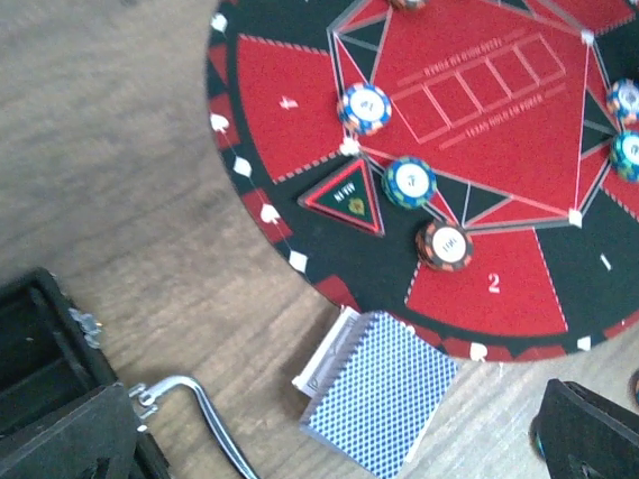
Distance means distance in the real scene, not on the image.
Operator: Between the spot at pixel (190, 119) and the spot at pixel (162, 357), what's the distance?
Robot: 0.180 meters
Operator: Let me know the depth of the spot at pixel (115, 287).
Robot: 0.302 meters
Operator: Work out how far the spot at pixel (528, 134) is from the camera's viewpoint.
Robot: 0.393 meters
